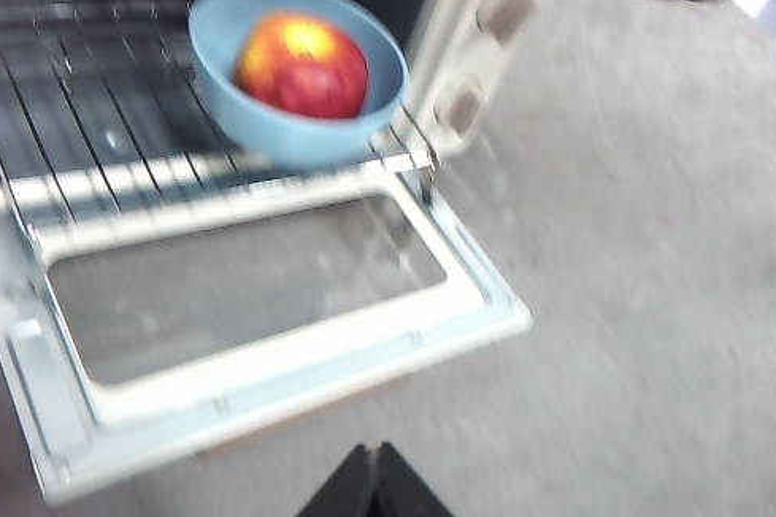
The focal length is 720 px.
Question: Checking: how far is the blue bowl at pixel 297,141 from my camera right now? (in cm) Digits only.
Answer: 37.8

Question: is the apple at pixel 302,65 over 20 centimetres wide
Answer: Nope.

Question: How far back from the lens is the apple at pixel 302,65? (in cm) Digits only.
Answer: 37.3

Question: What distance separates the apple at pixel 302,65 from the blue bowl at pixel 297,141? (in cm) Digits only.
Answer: 3.9

